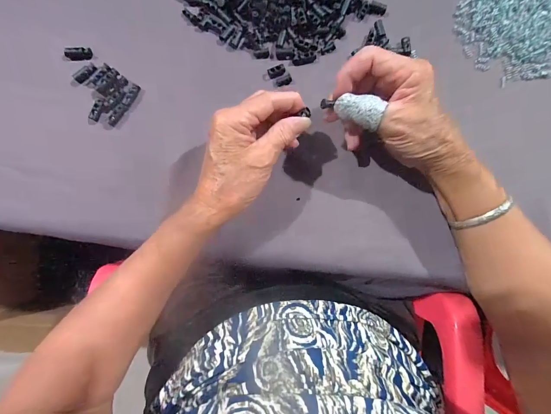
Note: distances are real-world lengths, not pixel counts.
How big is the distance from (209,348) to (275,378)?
81mm

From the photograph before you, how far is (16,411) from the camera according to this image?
211mm

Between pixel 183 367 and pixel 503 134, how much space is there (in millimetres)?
540

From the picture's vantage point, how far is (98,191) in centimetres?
55.6

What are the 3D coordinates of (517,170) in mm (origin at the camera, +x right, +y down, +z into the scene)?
(356, -54, 416)

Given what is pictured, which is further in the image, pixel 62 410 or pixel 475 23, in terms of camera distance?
pixel 475 23

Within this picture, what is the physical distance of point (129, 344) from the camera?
0.246 m

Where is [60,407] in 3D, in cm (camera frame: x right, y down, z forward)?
(-16.2, 15.1, 21.3)

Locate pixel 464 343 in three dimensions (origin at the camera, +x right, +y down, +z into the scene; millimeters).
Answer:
(215, 154, 320)

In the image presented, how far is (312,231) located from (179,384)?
0.659 ft

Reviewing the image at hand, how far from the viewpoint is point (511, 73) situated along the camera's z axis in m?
0.325

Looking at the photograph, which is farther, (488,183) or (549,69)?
(549,69)

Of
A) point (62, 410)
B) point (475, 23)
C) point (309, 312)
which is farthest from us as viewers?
point (475, 23)

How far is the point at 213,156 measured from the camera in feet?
0.733

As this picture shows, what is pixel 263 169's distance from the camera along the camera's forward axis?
234 mm

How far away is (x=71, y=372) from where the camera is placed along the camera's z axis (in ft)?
0.733

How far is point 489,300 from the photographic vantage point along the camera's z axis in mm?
282

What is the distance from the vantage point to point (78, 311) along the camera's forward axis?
23.9 centimetres

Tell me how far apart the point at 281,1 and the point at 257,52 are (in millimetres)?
60

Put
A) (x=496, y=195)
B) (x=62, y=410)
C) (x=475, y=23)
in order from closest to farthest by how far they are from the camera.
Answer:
(x=62, y=410) → (x=496, y=195) → (x=475, y=23)

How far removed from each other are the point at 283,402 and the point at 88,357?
15.8cm

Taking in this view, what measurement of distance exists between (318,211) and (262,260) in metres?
0.081

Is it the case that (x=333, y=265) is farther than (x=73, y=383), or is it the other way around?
(x=333, y=265)
